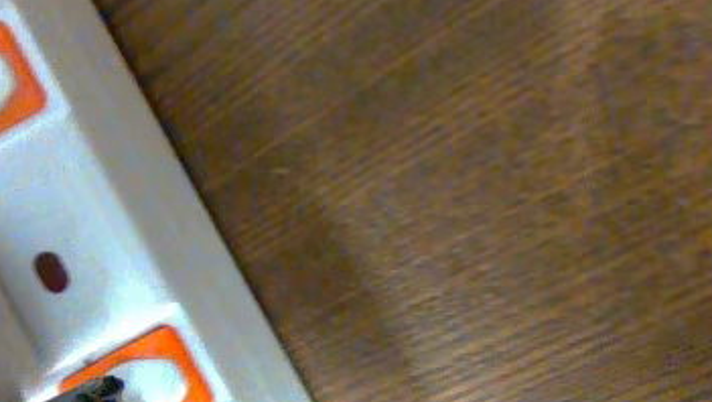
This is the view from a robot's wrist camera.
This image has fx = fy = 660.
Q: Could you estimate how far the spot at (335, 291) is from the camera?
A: 4.7 inches
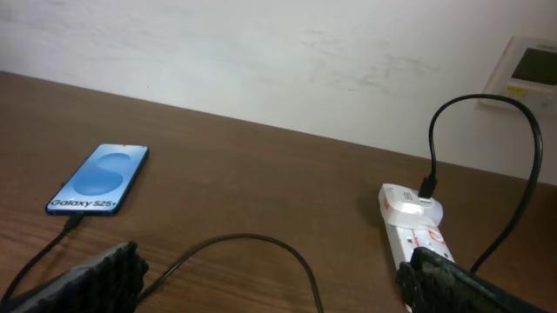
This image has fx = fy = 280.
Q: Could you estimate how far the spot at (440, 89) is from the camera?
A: 21.7 inches
